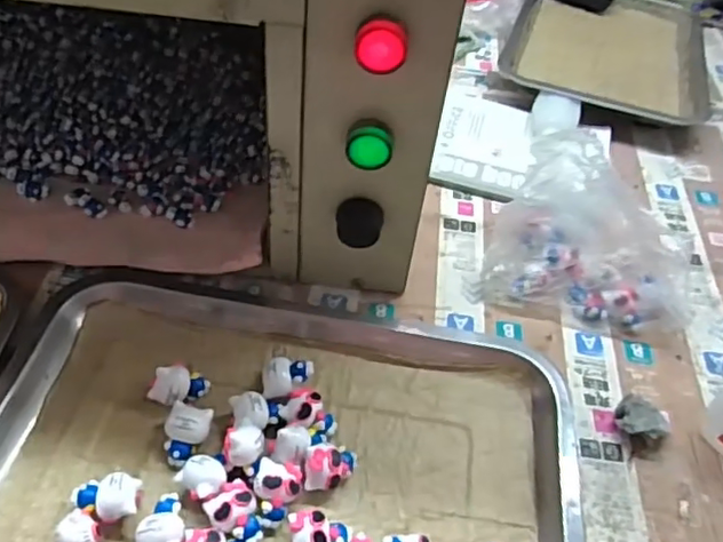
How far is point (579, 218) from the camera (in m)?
0.48
